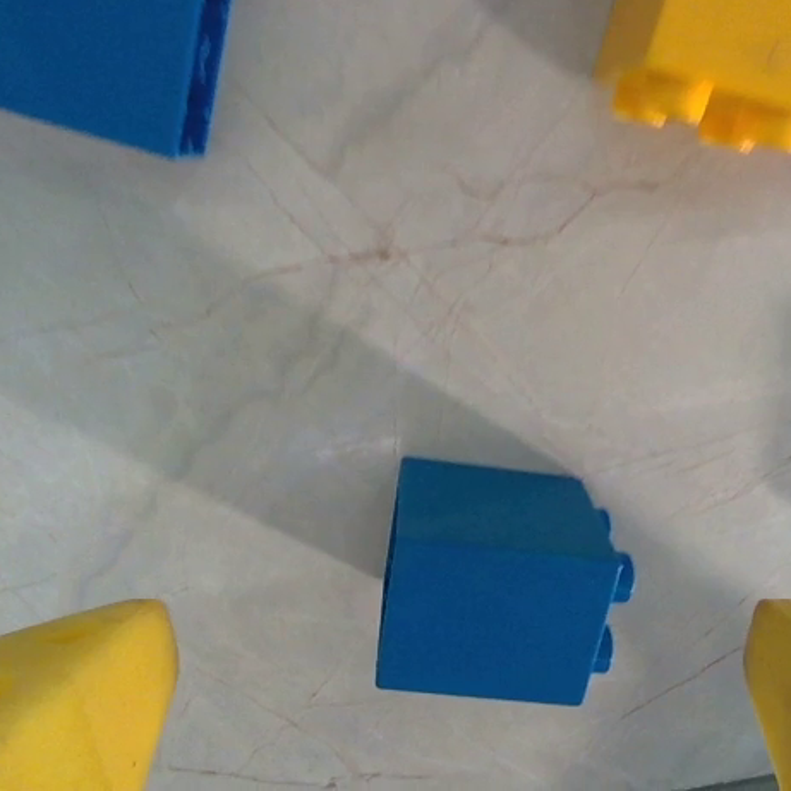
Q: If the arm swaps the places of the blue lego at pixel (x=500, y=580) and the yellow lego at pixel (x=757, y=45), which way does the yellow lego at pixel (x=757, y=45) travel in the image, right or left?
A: Left.
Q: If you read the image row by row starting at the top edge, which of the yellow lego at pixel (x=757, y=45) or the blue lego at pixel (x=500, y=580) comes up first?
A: The yellow lego.
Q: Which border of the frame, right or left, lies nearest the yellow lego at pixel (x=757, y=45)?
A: Right.
